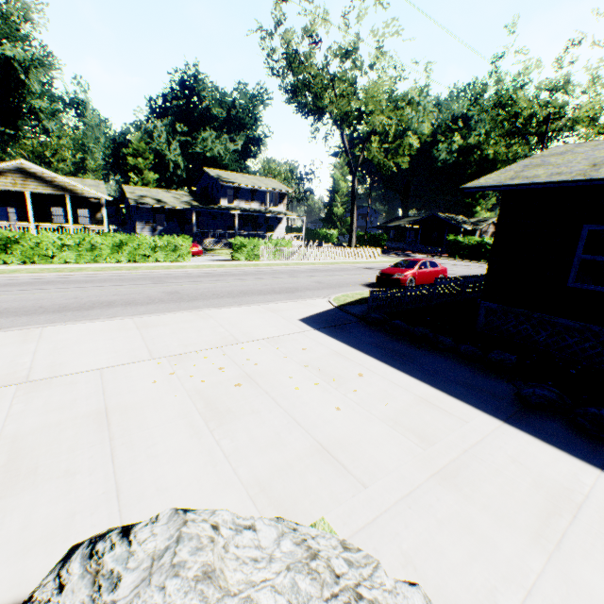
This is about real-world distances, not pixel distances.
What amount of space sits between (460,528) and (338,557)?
6.57 feet

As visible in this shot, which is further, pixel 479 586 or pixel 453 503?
pixel 453 503

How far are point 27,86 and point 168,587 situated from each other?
66.5m

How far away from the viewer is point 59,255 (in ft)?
58.5

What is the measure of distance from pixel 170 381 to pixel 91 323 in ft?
15.1

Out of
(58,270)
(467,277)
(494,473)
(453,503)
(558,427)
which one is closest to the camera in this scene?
(453,503)

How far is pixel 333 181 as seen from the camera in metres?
67.9

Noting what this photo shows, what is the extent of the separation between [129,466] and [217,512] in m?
2.38

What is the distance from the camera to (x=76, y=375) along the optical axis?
5.93 meters

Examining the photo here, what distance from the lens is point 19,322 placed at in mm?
8477

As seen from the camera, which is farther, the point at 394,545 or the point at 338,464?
the point at 338,464

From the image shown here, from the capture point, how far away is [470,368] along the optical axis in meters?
7.31

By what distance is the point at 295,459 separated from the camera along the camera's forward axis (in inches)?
163

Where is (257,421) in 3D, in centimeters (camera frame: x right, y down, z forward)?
(-72, 192, 487)

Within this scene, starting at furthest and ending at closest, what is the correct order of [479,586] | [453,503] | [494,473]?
[494,473] → [453,503] → [479,586]

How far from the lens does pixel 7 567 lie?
2676 millimetres

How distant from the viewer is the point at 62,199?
94.2 ft

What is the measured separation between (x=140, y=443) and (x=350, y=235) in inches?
1216

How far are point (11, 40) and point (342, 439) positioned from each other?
215 ft

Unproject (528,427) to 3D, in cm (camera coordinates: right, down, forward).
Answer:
(387, 213, 515)

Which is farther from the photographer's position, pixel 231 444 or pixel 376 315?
pixel 376 315

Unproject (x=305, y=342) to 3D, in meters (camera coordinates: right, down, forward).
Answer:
(0.09, 1.11, 8.35)

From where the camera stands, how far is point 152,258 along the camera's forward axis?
20.7 m
